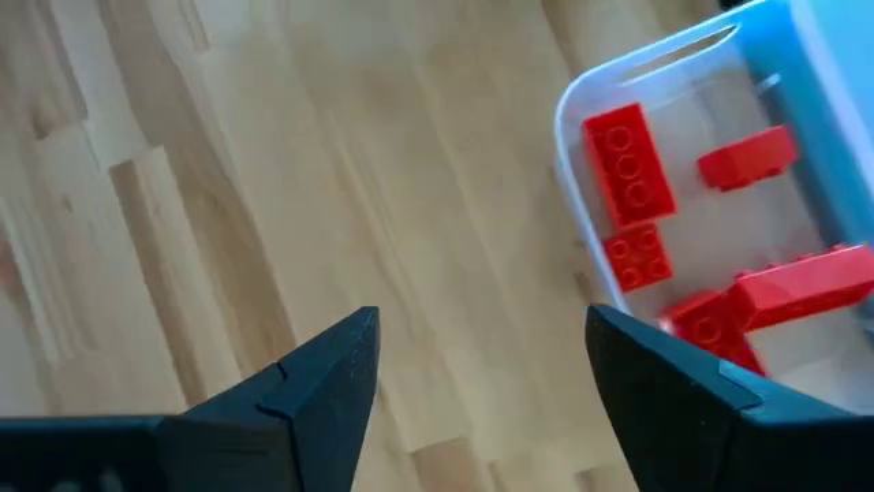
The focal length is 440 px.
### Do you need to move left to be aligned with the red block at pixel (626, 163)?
No.

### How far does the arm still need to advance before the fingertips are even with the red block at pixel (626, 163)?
Approx. 5.8 in.

